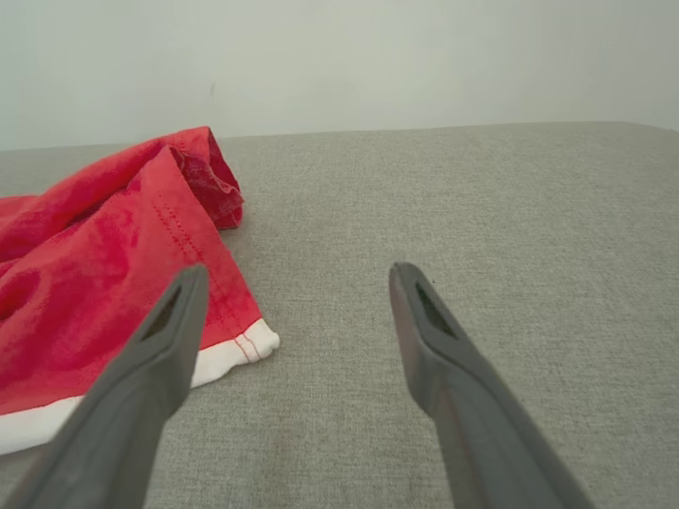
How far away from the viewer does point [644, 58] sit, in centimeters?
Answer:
55.1 cm
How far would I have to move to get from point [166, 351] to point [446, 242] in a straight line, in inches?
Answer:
8.5 in
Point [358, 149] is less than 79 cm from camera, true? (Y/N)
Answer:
Y
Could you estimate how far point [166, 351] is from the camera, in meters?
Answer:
0.081 m
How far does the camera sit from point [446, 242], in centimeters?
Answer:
27.2 cm
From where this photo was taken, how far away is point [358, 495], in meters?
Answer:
0.168 m
